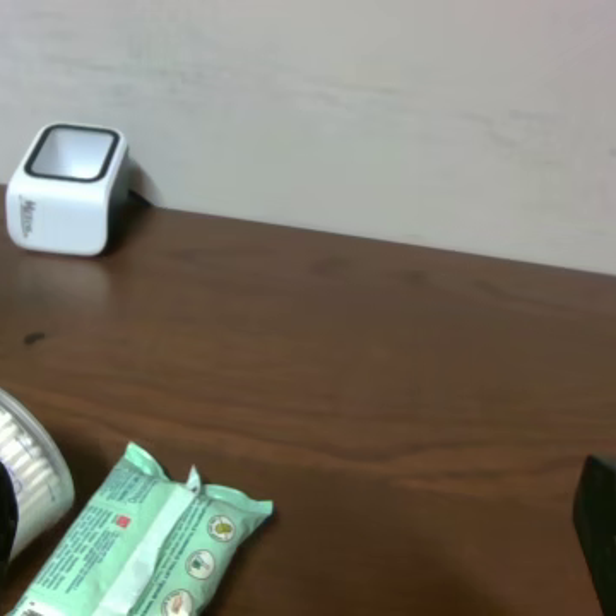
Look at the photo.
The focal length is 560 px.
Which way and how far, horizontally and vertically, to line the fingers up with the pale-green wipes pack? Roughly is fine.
6 centimetres to the left; 12 centimetres down
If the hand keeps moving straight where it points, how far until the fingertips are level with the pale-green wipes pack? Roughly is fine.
about 9 centimetres
